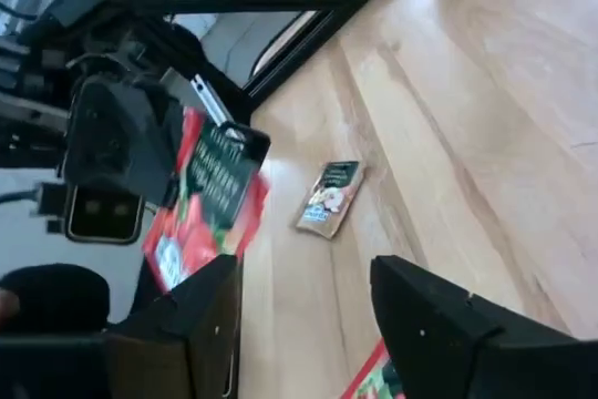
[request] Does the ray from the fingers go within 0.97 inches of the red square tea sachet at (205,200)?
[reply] nope
